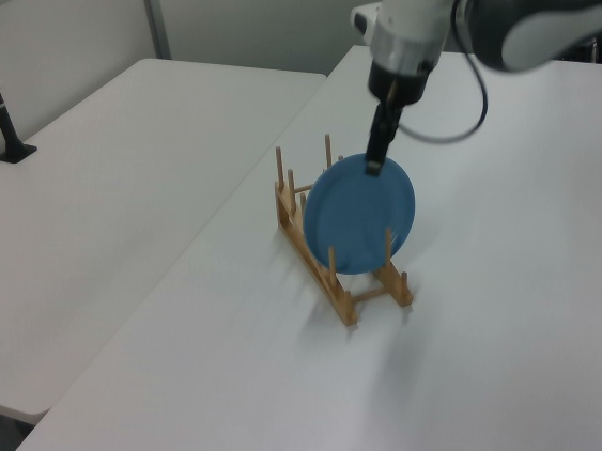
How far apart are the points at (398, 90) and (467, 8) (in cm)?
13.6
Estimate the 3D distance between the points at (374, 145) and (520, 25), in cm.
24.8
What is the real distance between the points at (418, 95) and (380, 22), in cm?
11.1
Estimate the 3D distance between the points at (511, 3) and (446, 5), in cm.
8.9
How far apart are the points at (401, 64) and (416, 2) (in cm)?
8.2
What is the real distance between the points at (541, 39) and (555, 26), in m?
0.018
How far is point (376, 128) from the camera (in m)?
0.827
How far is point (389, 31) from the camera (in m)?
0.760
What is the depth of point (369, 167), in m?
0.893
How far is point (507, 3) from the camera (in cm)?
65.6
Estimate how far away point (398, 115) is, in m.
0.864
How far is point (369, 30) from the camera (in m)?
0.803
